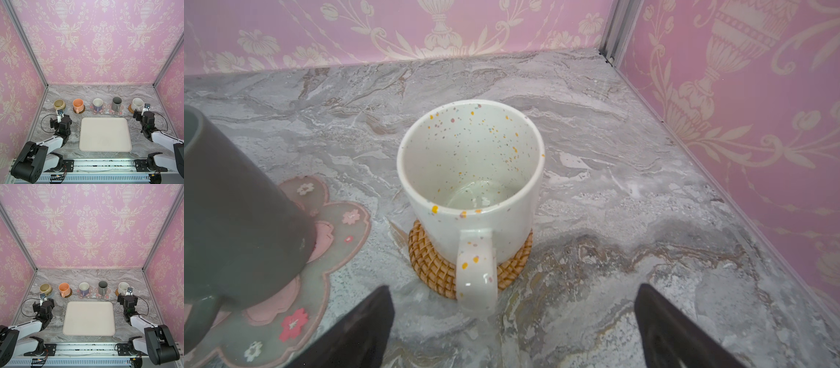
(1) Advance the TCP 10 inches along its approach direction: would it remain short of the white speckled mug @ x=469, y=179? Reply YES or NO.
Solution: NO
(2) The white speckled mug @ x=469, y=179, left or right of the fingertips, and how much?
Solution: From here, 1.5 inches to the left.
